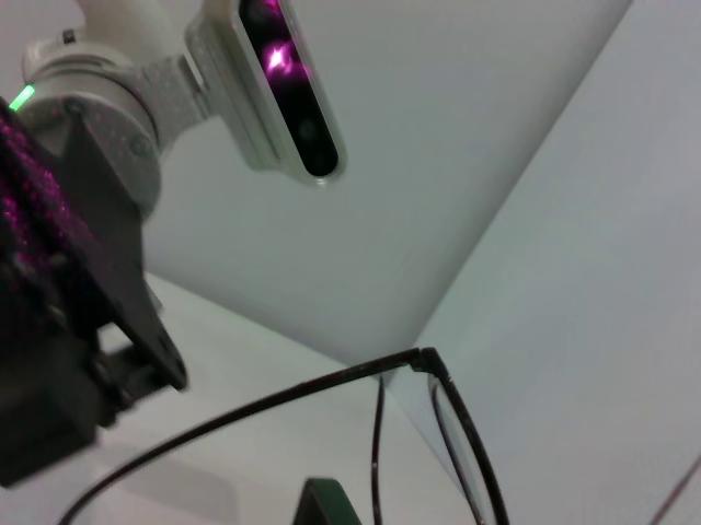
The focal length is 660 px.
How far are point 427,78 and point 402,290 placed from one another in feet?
0.84

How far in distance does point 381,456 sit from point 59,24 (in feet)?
1.68

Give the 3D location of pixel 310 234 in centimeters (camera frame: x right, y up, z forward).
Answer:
(-5.4, 3.4, 75.2)

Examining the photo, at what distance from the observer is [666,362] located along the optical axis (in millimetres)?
512

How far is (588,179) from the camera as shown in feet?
2.15

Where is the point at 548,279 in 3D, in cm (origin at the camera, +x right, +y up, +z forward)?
(18.5, -1.5, 64.6)

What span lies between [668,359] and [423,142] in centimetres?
34.9

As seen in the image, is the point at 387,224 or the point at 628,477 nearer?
the point at 628,477

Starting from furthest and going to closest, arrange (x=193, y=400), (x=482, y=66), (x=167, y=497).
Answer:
(x=482, y=66)
(x=193, y=400)
(x=167, y=497)

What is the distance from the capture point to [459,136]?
0.75 meters

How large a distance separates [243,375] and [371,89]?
0.32 metres

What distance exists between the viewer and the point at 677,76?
618 millimetres

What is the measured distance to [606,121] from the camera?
666 millimetres

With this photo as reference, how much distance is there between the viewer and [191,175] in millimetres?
686

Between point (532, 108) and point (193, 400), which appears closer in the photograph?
point (193, 400)

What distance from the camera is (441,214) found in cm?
78.5

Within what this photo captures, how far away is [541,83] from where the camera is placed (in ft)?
2.44

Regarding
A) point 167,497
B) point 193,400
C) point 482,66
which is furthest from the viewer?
point 482,66

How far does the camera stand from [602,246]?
0.61 metres

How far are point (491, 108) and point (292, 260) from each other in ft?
0.92

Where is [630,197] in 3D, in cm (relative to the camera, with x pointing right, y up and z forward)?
(24.6, 6.1, 60.4)

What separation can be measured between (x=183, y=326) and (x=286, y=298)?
137mm
